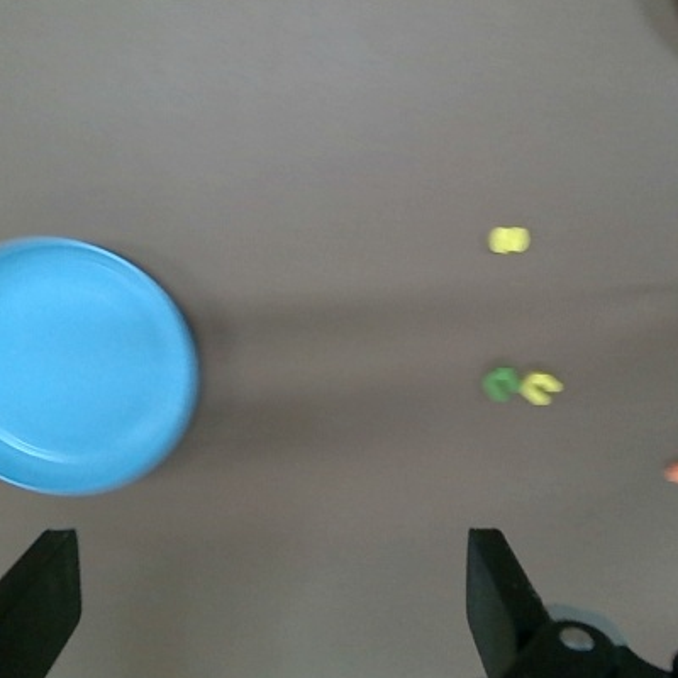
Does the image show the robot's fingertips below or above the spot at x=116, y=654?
above
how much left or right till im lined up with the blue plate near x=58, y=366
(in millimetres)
190 millimetres to the left
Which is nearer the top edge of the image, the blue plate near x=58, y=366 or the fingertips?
the blue plate near x=58, y=366
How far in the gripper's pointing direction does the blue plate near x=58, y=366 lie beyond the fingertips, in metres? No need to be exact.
approx. 0.34 metres
